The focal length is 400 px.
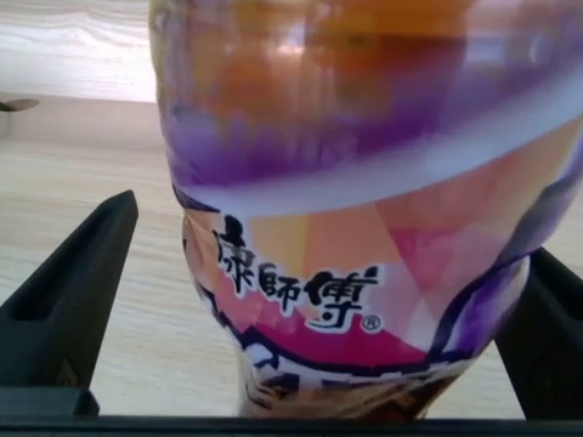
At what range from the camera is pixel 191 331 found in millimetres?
206

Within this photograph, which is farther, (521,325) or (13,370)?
(521,325)

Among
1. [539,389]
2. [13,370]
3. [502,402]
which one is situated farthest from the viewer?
[502,402]

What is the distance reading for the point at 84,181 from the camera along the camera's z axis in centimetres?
33.3

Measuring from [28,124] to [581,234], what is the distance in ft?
1.768

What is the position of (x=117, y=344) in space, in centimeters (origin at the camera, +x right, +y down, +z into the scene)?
(-9.0, 6.5, 19.9)

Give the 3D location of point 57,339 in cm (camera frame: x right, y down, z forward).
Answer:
(-4.3, 2.2, 7.0)

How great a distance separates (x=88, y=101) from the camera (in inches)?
19.66

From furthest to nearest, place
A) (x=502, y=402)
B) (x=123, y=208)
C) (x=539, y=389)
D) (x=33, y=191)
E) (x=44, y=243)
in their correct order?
(x=33, y=191)
(x=44, y=243)
(x=502, y=402)
(x=123, y=208)
(x=539, y=389)

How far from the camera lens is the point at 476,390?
0.603ft

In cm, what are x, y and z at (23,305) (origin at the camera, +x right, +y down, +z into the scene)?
(-5.2, 1.7, 7.4)

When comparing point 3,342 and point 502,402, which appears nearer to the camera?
point 3,342

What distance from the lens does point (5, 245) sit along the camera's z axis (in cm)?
26.4

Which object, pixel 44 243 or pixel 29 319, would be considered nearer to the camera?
pixel 29 319

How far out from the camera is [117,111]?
470mm

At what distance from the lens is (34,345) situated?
0.067 meters

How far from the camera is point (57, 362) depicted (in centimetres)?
7.1

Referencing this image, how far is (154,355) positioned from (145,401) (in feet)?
0.080

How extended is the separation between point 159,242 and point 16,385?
0.211 meters

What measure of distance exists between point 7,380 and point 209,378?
5.26 inches

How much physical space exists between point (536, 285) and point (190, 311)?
17.2 cm

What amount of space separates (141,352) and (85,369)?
122mm

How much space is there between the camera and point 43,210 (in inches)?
11.78
